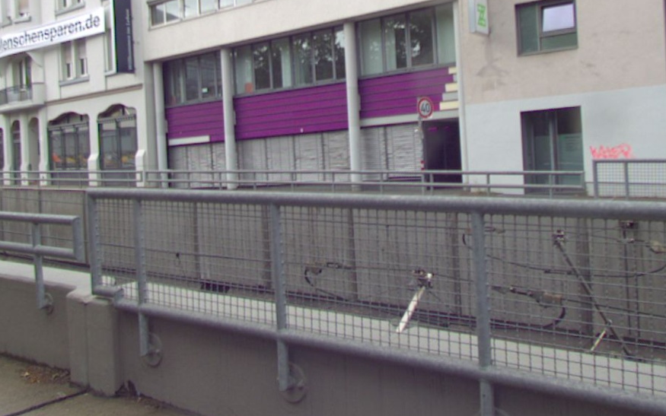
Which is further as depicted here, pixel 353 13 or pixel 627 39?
pixel 353 13

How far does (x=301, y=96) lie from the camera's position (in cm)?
2938

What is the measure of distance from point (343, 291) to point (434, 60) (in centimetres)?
1456

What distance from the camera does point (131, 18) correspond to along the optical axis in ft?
112

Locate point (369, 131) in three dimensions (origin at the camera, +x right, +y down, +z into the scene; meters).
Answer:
(1.31, -2.72, 27.69)

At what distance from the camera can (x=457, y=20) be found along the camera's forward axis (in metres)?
24.7

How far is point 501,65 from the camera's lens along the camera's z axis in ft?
77.6

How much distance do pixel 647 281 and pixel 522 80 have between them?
13816 mm

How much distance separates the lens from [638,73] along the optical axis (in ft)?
70.5

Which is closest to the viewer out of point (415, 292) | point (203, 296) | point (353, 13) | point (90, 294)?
point (415, 292)

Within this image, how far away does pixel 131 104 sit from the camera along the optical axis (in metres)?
34.4

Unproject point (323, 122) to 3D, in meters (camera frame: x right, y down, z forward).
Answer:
(-0.38, -3.17, 28.82)

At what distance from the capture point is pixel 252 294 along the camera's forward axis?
1485 centimetres

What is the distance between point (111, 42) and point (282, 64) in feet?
33.4

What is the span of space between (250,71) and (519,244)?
72.0ft

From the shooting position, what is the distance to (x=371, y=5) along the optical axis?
2621 centimetres

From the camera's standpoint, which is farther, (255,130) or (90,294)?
(255,130)

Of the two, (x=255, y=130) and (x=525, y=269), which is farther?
(x=255, y=130)

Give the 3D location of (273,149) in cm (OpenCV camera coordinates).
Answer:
(-243, -234, 3077)

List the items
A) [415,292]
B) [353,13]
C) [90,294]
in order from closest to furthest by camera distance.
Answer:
[415,292], [90,294], [353,13]

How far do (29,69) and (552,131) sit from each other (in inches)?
1086

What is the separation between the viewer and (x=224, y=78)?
31209mm

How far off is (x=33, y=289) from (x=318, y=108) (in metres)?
13.2
